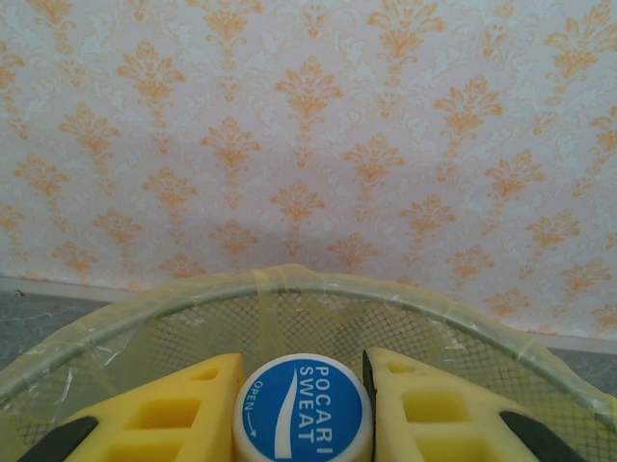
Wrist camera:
Please find the distance between the cap at [303, 412] and the gripper's fingertips.
Options: 42 mm | 5 mm | 10 mm | 21 mm
Answer:
21 mm
